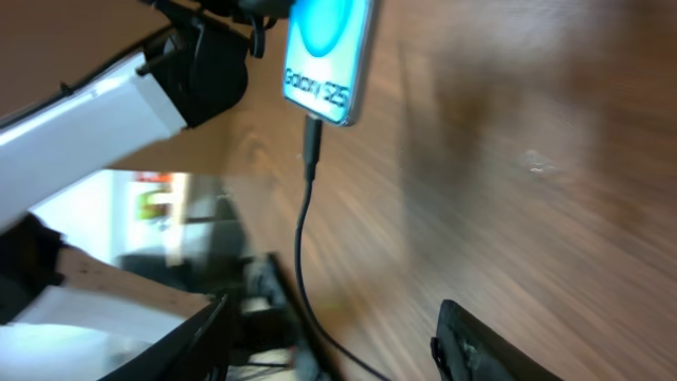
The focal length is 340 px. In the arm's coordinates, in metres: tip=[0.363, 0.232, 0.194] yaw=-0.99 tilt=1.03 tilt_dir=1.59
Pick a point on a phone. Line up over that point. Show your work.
Phone: pixel (332, 28)
Spot straight below the gripper: (602, 255)
Error right in the picture ≈ -0.043 m
Error up in the picture ≈ 0.109 m
Picture right, in the arm's axes = (cos(yaw), sin(yaw)) = (cos(-0.99), sin(-0.99)) = (0.549, -0.836)
Picture up, in the arm's axes = (-sin(yaw), cos(yaw)) = (0.836, 0.549)
Move = error right · picture right + error up · picture up = -0.043 · (0.549, -0.836) + 0.109 · (0.836, 0.549) = (0.068, 0.096) m
Target = tip + move = (0.363, 0.232) + (0.068, 0.096) = (0.431, 0.328) m
Distance to move = √(0.068² + 0.096²) = 0.118 m
Lined up already (within 0.02 m)? 0.118 ≥ 0.02, so no
